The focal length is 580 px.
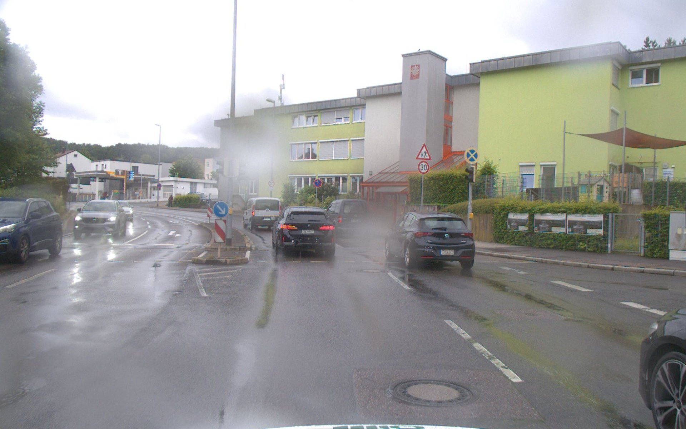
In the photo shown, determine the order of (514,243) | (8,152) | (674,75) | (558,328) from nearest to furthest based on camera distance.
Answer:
(558,328) < (514,243) < (8,152) < (674,75)

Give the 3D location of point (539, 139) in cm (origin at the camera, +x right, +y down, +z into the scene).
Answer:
(1255, -451, 3800)

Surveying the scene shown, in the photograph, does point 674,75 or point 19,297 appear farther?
point 674,75

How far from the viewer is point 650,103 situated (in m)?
36.4

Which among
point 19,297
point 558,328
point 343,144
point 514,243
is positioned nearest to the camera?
point 558,328

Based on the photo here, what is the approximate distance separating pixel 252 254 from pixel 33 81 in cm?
1365

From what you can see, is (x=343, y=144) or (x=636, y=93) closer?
(x=636, y=93)

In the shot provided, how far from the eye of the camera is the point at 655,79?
36971 millimetres

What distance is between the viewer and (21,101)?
2306 centimetres

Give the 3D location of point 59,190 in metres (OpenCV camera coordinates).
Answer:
(-23.71, -1.59, 47.30)

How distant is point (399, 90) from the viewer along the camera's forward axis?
47593 millimetres

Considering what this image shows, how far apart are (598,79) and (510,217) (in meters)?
17.0

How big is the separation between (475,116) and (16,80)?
1223 inches

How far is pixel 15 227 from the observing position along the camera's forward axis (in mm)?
14602

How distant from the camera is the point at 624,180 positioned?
24825mm

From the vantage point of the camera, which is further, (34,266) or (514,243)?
(514,243)

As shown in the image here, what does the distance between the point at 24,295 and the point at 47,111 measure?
18906 mm

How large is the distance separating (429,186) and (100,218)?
17.3 metres

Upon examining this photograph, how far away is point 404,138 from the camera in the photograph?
42576 mm

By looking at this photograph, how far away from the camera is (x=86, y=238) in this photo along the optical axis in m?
24.9

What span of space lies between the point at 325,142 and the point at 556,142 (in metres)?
25.1

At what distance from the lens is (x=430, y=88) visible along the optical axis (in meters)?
41.7

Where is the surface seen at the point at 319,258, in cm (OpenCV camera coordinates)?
(-88, 136, 1733)
